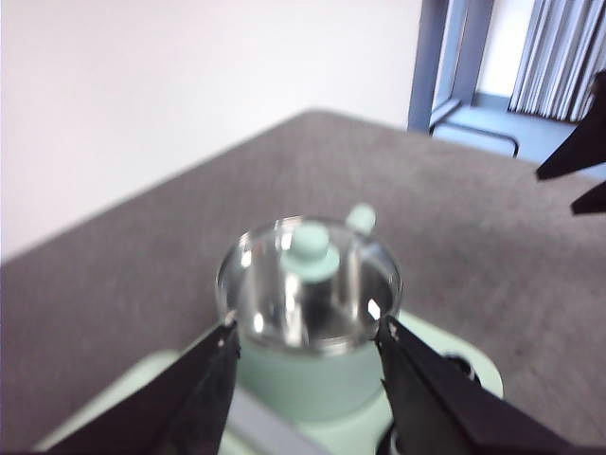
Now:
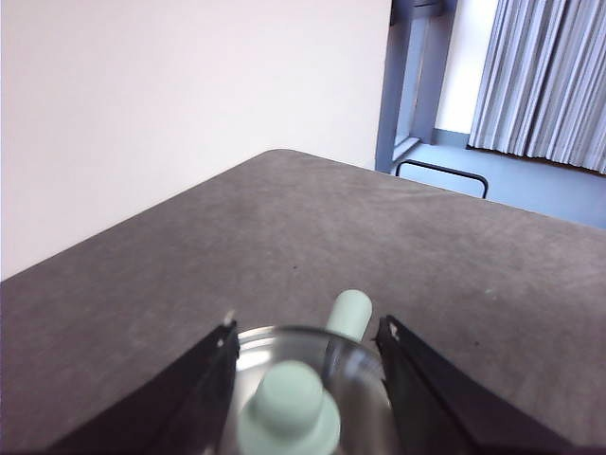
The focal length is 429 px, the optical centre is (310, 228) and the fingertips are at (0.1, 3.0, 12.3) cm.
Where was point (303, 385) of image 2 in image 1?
[316, 235]
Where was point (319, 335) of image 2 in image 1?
[336, 224]
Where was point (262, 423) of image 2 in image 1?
[293, 254]
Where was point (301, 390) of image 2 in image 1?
[315, 236]
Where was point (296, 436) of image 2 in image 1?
[312, 260]
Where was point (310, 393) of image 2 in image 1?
[320, 239]
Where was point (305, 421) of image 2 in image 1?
[317, 252]
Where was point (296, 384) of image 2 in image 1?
[312, 234]
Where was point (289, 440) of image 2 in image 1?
[307, 261]
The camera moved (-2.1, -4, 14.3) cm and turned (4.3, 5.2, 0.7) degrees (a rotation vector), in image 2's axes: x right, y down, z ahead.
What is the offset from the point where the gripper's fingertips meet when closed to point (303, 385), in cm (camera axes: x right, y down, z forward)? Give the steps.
Same point in image 1: (316, 235)
Lens distortion: small
With the camera's turn undone = (316, 235) rotated by (-4.3, -5.2, -0.7) degrees = (277, 268)
Parallax in y = 268 - 385 = -117 px
Pixels from centre = 268 - 228 = 40 px
Depth = (focal length * move down - pixels from centre * move ahead) / parallax = (429 * (-4) - 40 * 14.3) / (-117) = (-1716 - 572) / (-117) = -2288 / (-117) = 19.6 cm
Right of the camera = (x - centre x) * depth / focal length = (303 - 310) * 19.6 / 429 = -0.3 cm
Down from the camera = (y - centre y) * depth / focal length = (385 - 228) * 19.6 / 429 = 7.2 cm
Offset = (right, down, depth) - fingertips = (-0.3, 7.2, 19.6) - (0.1, 3.0, 12.3) = (-0.4, 4.2, 7.3) cm
Is that point where the fingertips would close? no
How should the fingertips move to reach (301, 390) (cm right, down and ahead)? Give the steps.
Same point in image 1: (315, 236)
Lens distortion: small
With the camera's turn undone = (315, 236) rotated by (-4.3, -5.2, -0.7) degrees = (276, 269)
Parallax in y = 269 - 390 = -121 px
Pixels from centre = 269 - 228 = 41 px
Depth = (focal length * move down - pixels from centre * move ahead) / parallax = (429 * (-4) - 41 * 14.3) / (-121) = (-1716 - 586.3) / (-121) = -2302.3 / (-121) = 19.0 cm
Right of the camera = (x - centre x) * depth / focal length = (301 - 310) * 19.0 / 429 = -0.4 cm
Down from the camera = (y - centre y) * depth / focal length = (390 - 228) * 19.0 / 429 = 7.2 cm
Offset = (right, down, depth) - fingertips = (-0.4, 7.2, 19.0) - (0.1, 3.0, 12.3) = (-0.5, 4.2, 6.7) cm
Is that point where the fingertips would close? no
